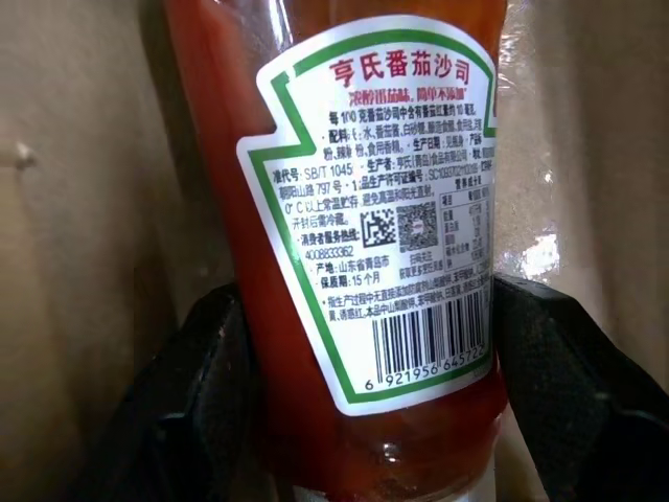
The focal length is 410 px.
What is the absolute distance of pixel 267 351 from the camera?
0.253ft

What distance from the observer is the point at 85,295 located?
0.256 feet

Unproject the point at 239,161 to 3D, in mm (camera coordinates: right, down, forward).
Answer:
(-15, -15, 68)

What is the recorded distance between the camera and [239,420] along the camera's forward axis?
75 millimetres

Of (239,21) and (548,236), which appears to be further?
(548,236)

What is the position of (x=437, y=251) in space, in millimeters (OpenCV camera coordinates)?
(20, 0, 75)

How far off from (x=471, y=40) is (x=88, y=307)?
8.5cm

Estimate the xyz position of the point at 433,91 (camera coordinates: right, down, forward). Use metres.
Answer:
(0.018, -0.028, 0.071)

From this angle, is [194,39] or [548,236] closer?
[194,39]

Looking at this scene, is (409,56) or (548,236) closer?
(409,56)

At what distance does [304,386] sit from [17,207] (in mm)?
59

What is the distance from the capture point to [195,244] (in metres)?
0.097

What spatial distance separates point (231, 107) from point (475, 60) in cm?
4.3

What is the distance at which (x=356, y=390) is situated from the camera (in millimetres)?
73

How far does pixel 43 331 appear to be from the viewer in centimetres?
7.2

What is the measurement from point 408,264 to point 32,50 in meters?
0.079

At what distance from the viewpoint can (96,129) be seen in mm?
83

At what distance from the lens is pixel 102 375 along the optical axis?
78 millimetres

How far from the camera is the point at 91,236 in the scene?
8.0 centimetres

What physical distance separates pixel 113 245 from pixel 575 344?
86 millimetres

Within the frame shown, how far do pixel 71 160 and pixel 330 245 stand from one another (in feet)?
0.175
